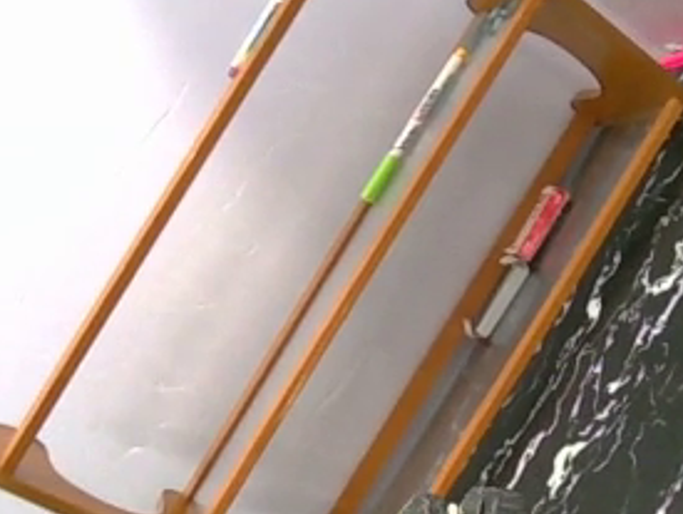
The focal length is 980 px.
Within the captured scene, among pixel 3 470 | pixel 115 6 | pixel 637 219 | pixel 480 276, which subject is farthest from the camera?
pixel 480 276

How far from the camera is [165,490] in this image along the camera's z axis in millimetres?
850

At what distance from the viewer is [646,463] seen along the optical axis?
0.533 m

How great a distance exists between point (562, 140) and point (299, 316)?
294mm

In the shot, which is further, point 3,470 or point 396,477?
point 396,477

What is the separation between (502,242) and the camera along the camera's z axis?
889mm

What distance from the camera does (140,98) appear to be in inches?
32.85

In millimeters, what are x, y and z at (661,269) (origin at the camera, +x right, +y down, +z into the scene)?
(218, 7, 649)

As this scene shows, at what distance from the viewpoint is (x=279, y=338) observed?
0.825 meters

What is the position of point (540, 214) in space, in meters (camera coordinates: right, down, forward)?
(0.173, -0.037, 0.851)

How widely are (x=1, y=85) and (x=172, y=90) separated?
0.124 metres

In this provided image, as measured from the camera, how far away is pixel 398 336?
890 millimetres

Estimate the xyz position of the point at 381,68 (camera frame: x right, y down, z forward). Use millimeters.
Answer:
(37, -158, 865)

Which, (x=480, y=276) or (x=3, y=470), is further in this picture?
(x=480, y=276)

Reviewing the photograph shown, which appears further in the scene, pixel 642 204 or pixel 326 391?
pixel 326 391

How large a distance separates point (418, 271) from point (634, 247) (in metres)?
0.235

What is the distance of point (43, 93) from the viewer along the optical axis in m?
0.822

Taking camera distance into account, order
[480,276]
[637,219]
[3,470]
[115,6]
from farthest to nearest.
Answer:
[480,276] → [115,6] → [637,219] → [3,470]

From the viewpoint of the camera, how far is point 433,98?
789 millimetres

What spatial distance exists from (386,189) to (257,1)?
19.1cm

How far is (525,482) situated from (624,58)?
32.4 centimetres

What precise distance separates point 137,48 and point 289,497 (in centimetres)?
39.6

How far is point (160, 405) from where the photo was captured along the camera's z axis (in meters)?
0.856
